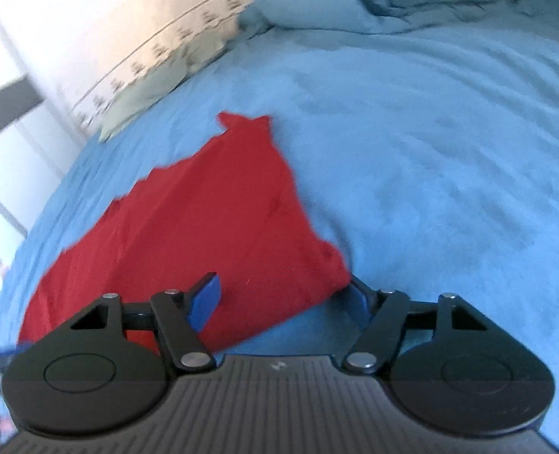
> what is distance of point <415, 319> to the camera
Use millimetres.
83 millimetres or so.
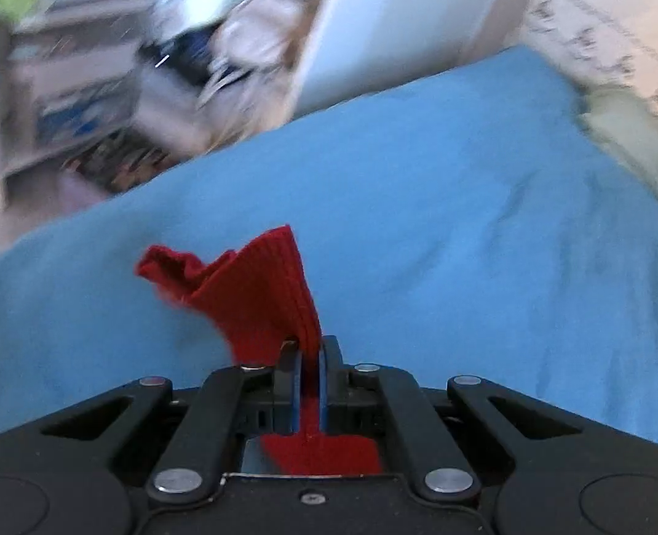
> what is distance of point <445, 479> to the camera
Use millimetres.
63 millimetres or so.
